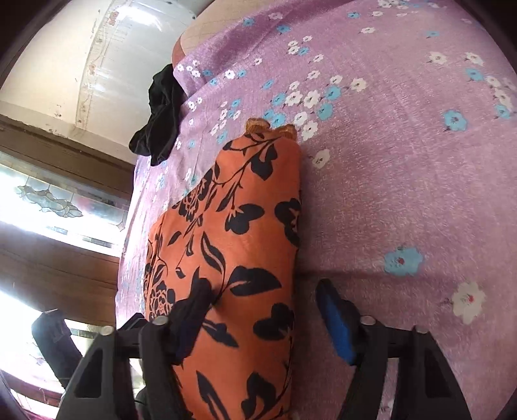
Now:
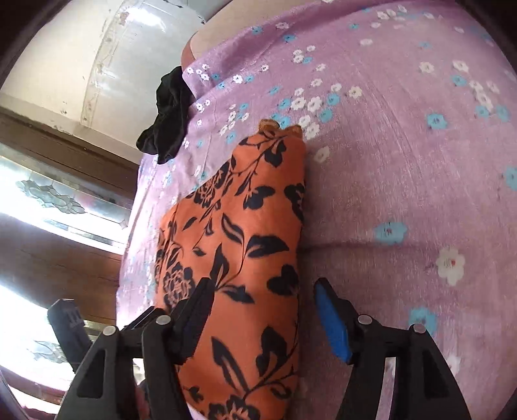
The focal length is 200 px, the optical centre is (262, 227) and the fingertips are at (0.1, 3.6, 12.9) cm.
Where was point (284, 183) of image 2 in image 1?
[275, 200]
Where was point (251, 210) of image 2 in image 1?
[235, 233]
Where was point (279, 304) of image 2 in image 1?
[267, 349]
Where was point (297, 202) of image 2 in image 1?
[290, 222]
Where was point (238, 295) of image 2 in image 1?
[220, 335]
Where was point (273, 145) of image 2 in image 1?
[262, 150]
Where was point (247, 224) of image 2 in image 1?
[229, 250]
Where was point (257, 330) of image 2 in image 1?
[242, 375]
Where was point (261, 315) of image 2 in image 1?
[246, 361]
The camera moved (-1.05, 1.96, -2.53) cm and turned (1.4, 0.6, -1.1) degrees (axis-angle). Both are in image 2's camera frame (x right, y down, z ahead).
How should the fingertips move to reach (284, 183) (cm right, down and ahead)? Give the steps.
Match in image 1: (275, 200)
Lens distortion: small
Without the rotation = (275, 200) rotated by (-1.4, -0.6, 1.1) degrees = (273, 205)
Parallax in y = 205 − 183 = 22 px
Pixels from centre = 205 − 227 = -22 px
Depth = (focal length × move down − pixels from centre × move ahead) ÷ parallax = (200 × 1.96 − (-22) × (-2.53)) ÷ 22 = (392 − 55.66) ÷ 22 = 336.34 ÷ 22 = 15.3 cm
Right of the camera ≈ 1.8 cm
Down from the camera ≈ -3.5 cm
Offset = (right, down, depth) − fingertips = (1.8, -3.5, 15.3) − (0.1, 3.6, 12.9) = (1.7, -7.1, 2.4) cm
Is that point where the fingertips would close? no
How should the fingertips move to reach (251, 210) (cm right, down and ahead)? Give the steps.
Match in image 1: (235, 233)
Lens distortion: small
Without the rotation = (235, 233) rotated by (-1.4, -0.6, 1.1) degrees = (233, 237)
Parallax in y = 237 − 210 = 27 px
Pixels from centre = 237 − 227 = 10 px
Depth = (focal length × move down − pixels from centre × move ahead) ÷ parallax = (200 × 1.96 − 10 × (-2.53)) ÷ 27 = (392 − (-25.3)) ÷ 27 = 417.3 ÷ 27 = 15.5 cm
Right of the camera = (x − centre x) × depth ÷ focal length = (251 − 262) × 15.5 ÷ 200 = -0.9 cm
Down from the camera = (y − centre y) × depth ÷ focal length = (210 − 227) × 15.5 ÷ 200 = -1.3 cm
Offset = (right, down, depth) − fingertips = (-0.9, -1.3, 15.5) − (0.1, 3.6, 12.9) = (-1.0, -4.9, 2.6) cm
Is that point where the fingertips would close? no
